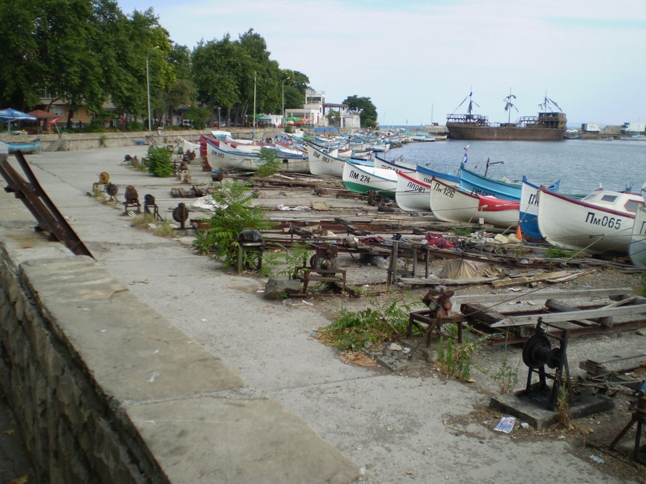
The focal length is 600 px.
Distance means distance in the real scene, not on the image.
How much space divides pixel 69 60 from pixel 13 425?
183 feet

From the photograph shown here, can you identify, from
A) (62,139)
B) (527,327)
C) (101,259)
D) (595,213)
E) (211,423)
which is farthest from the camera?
(62,139)

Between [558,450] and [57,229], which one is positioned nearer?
[558,450]

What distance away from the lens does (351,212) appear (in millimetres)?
21078

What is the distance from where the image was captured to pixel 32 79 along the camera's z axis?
180ft

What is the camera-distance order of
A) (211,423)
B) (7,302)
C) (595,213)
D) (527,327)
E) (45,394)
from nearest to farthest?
(211,423), (45,394), (7,302), (527,327), (595,213)

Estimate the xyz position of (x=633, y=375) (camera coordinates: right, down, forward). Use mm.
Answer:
(3285, 1417, 6324)

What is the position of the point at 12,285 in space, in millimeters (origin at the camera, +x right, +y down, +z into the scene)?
(-3021, 426, 5816)

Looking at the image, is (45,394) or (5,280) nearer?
(45,394)

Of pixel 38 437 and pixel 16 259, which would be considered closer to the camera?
pixel 38 437

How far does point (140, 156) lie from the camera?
143ft

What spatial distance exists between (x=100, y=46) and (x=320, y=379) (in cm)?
6423

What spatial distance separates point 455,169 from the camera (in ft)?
224

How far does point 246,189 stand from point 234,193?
1.30ft

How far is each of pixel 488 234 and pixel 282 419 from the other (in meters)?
15.7

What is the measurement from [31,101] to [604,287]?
184 ft

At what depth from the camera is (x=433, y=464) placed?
4.41 metres

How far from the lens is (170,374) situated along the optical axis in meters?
3.41

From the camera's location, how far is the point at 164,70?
78.2 metres

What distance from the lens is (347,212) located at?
68.3 ft

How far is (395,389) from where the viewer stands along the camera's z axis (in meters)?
5.78

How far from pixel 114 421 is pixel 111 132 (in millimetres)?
63114

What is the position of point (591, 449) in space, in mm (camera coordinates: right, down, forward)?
(2109, 1633, 4699)
